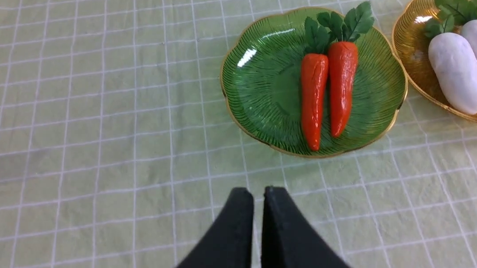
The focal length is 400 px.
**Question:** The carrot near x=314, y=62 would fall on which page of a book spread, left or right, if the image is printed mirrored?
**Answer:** left

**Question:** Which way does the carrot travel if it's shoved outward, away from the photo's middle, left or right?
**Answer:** right

